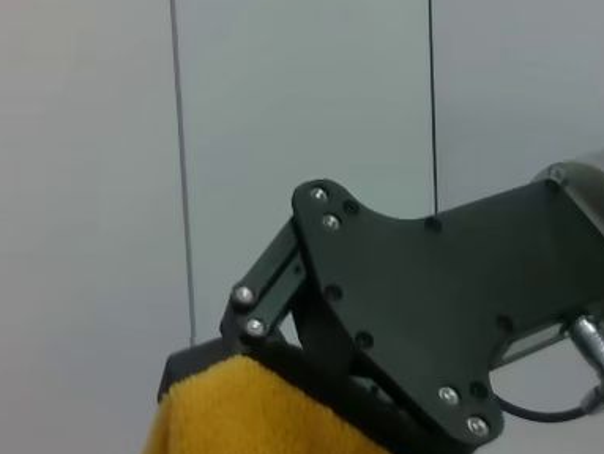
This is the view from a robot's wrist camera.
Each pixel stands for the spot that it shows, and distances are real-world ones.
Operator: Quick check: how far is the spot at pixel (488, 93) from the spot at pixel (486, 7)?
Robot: The real-world distance between the spot at pixel (488, 93) and the spot at pixel (486, 7) is approximately 8 centimeters.
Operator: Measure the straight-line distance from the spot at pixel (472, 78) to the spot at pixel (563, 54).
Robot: The vector from the spot at pixel (472, 78) to the spot at pixel (563, 54) has a length of 8 centimeters.
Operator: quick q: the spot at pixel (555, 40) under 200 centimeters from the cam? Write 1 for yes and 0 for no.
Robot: 1
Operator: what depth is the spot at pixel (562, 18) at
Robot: The distance between the lens and the spot at pixel (562, 18) is 89 centimeters.
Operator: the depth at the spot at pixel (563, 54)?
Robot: From where the picture was taken, the spot at pixel (563, 54) is about 90 centimeters away.
